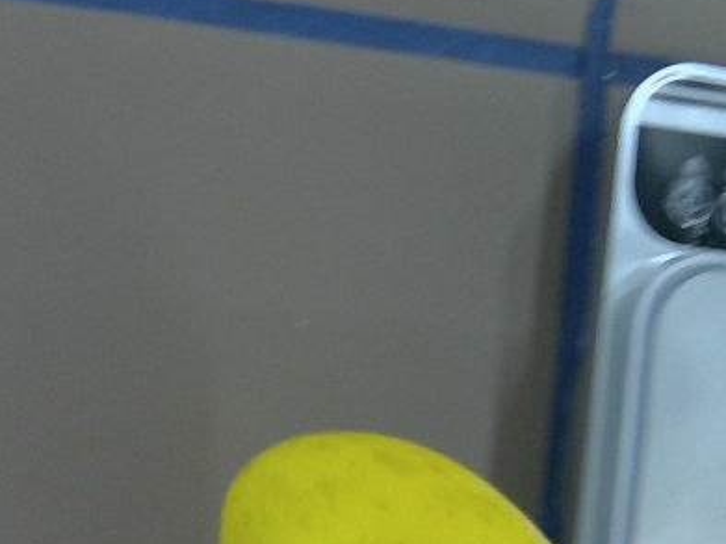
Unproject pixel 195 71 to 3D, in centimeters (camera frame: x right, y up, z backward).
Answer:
(-4.7, 5.6, -24.5)

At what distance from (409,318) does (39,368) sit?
104mm

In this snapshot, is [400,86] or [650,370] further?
[400,86]

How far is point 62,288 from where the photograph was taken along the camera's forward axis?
0.235 meters

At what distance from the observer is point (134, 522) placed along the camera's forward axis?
0.235 metres

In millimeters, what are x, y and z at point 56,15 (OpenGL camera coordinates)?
(-83, 70, -238)

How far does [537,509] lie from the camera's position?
0.845 ft

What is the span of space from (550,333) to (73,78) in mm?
156

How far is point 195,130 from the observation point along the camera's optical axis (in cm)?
24.4

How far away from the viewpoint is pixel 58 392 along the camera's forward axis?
233 millimetres

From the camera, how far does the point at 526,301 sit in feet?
0.856

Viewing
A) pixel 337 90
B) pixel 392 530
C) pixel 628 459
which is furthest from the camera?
pixel 337 90

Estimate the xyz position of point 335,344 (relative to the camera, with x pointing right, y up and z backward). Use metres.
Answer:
(-0.008, -0.021, -0.249)

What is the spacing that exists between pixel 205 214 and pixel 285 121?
3.5 cm

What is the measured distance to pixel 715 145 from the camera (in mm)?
253

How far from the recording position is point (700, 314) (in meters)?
0.233

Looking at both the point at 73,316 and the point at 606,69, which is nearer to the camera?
the point at 73,316

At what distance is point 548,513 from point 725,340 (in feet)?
0.239

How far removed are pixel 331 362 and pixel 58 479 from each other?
0.081 m

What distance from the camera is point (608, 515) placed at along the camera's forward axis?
0.227 meters

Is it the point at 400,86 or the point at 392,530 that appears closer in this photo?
the point at 392,530

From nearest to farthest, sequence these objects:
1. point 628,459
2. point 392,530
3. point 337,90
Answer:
point 392,530 → point 628,459 → point 337,90

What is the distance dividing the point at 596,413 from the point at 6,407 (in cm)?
16.1
